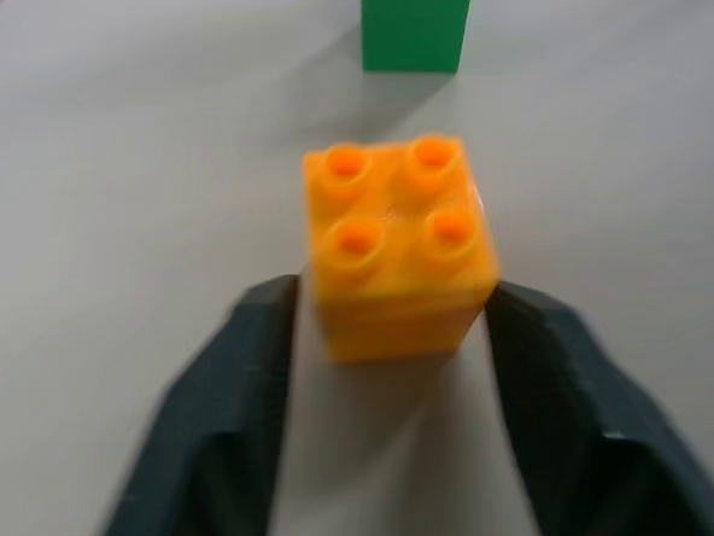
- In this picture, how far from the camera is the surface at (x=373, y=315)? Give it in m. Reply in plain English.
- Around 0.086 m.
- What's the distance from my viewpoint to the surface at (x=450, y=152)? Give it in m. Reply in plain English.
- Approximately 0.092 m.
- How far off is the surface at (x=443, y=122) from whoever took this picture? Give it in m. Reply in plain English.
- I'd estimate 0.139 m.
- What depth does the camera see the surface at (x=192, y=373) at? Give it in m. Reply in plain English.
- The depth is 0.069 m.
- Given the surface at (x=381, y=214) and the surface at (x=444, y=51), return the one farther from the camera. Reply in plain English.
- It would be the surface at (x=444, y=51).
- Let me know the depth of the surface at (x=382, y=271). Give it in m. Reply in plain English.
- About 0.083 m from the camera.
